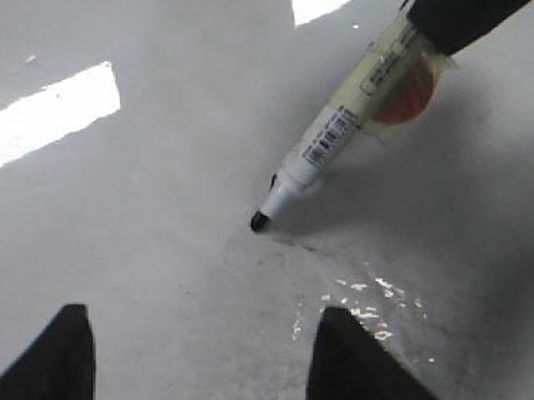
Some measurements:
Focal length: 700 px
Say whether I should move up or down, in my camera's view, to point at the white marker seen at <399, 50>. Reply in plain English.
That's a move up.
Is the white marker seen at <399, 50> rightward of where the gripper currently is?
Yes.
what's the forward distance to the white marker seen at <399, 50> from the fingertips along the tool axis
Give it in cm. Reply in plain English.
14.8 cm from the fingertips.
